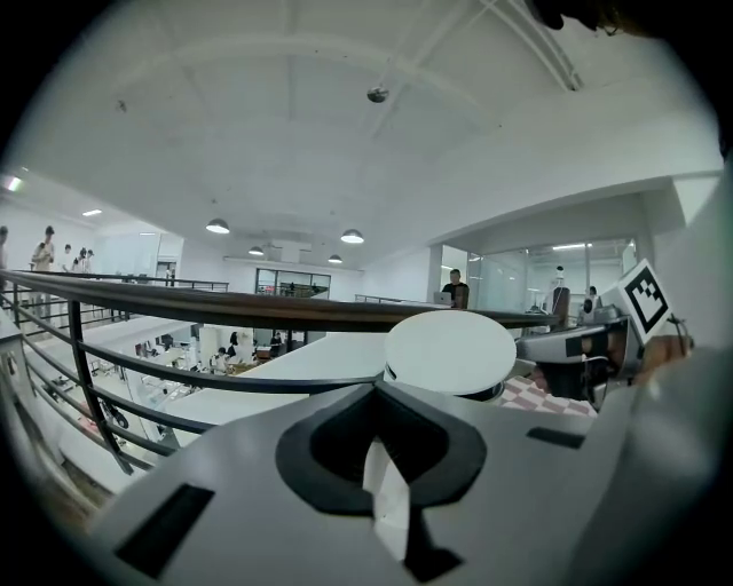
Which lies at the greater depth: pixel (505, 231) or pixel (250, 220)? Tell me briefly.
Pixel (250, 220).
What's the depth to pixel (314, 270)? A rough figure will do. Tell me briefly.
About 20 ft from the camera.
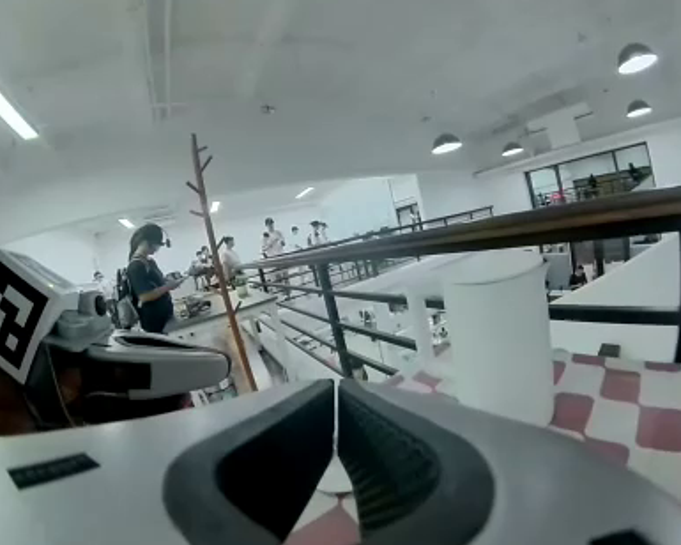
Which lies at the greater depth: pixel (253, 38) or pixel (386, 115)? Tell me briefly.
Pixel (386, 115).
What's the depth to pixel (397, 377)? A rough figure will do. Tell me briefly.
About 2 ft from the camera.
